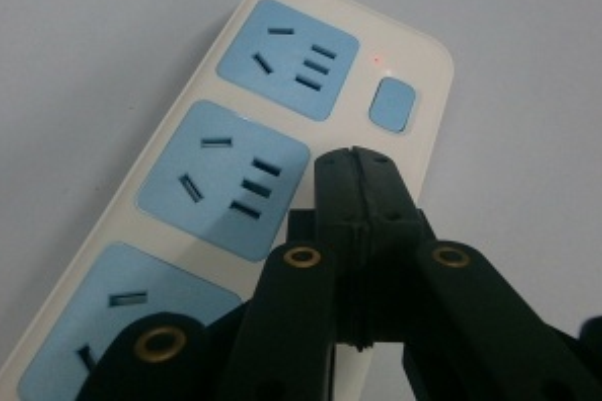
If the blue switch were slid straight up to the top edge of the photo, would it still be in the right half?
yes
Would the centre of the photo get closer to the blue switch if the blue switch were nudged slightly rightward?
no
